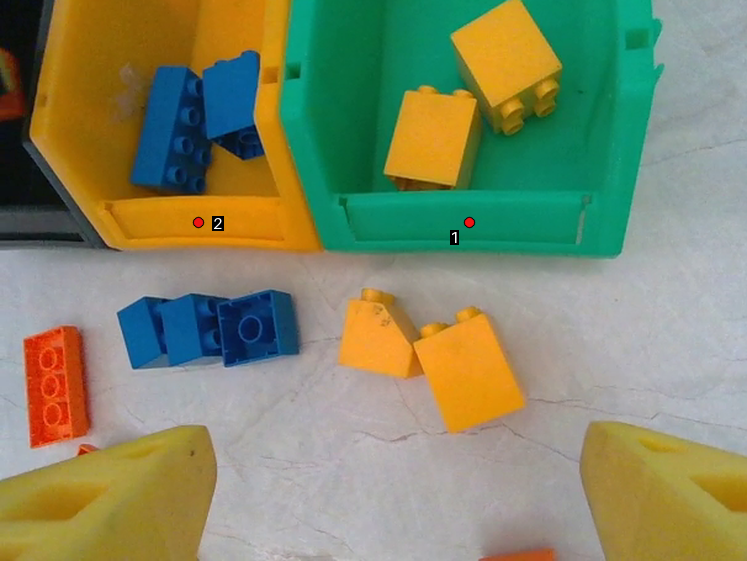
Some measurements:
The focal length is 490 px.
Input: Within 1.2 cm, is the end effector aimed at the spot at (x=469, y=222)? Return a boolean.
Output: false
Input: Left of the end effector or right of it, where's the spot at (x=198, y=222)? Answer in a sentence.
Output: Relative to the gripper, the spot at (x=198, y=222) is on the left.
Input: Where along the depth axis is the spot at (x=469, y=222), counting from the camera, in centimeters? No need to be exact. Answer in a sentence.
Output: The depth of the spot at (x=469, y=222) is 19 cm.
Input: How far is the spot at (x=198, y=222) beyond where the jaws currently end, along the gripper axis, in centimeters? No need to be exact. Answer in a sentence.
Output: The forward offset of the spot at (x=198, y=222) from the gripper's fingertips along the approach axis is 14 cm.
